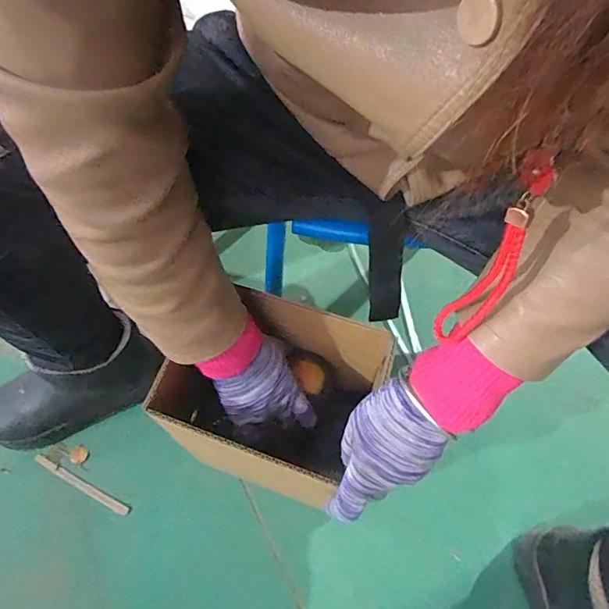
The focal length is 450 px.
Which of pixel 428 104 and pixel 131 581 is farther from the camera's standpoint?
pixel 131 581

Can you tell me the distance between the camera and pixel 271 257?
592 mm

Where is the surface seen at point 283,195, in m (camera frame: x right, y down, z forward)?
(-0.018, -0.091, 0.372)

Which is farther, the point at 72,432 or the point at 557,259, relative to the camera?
the point at 72,432

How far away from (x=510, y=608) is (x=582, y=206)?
48.2cm

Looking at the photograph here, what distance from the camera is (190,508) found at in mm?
584

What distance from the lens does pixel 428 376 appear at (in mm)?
327

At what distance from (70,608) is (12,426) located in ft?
0.75

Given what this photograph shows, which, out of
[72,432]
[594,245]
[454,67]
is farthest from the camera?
[72,432]

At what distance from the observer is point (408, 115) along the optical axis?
0.17m

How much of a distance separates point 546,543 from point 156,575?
45.8 cm

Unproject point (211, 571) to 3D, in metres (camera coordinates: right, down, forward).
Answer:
(-0.114, 0.327, 0.549)

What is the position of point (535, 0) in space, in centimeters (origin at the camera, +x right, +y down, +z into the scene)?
(6.3, -8.3, 12.2)

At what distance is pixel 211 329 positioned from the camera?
1.221ft

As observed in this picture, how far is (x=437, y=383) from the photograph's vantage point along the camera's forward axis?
322 mm

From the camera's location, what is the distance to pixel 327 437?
0.60 meters

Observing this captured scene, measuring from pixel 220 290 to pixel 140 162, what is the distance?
14.1cm

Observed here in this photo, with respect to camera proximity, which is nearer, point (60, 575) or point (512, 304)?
point (512, 304)

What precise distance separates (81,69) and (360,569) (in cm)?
56.8

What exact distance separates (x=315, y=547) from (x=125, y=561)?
0.24 meters

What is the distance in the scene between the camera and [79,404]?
0.60 m

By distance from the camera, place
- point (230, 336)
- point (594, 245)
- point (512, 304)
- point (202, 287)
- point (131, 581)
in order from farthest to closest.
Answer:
1. point (131, 581)
2. point (230, 336)
3. point (202, 287)
4. point (512, 304)
5. point (594, 245)

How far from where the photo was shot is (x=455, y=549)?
555 mm
